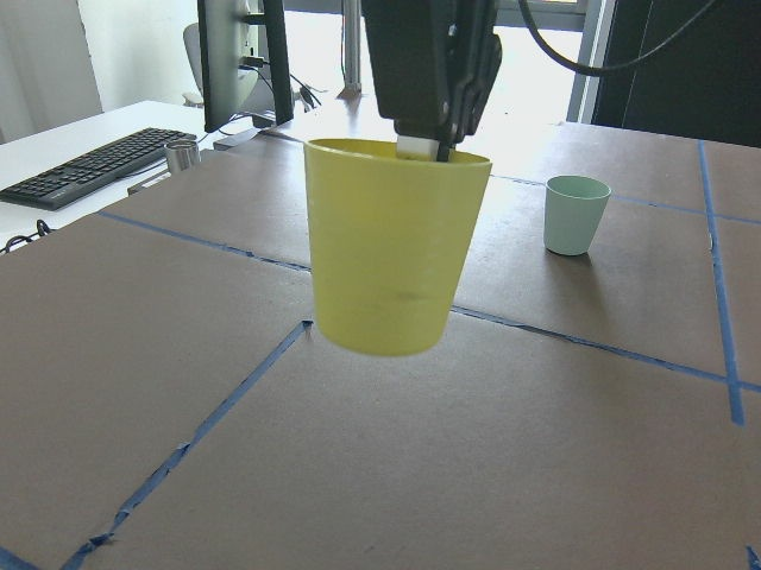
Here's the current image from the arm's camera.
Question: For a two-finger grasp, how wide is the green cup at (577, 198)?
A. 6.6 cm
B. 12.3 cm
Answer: A

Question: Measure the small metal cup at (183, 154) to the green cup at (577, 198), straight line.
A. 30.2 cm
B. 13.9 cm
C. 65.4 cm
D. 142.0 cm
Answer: C

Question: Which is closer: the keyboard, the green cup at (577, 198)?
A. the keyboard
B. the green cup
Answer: B

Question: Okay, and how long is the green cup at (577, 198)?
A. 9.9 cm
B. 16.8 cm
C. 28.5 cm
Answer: A

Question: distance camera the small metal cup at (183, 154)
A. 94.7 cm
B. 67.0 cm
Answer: A

